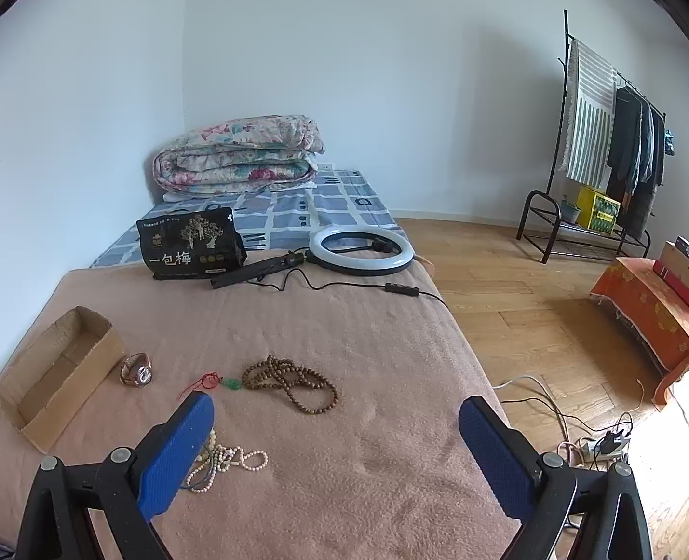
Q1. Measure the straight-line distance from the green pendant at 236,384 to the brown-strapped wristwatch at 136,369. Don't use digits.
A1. eighteen centimetres

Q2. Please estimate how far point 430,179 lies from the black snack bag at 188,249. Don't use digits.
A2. one hundred fifty-seven centimetres

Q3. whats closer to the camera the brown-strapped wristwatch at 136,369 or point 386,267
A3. the brown-strapped wristwatch at 136,369

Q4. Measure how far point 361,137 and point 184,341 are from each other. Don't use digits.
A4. one hundred fifty-one centimetres

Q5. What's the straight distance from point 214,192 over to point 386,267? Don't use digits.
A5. ninety-one centimetres

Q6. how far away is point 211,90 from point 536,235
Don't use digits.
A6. two hundred thirty-one centimetres

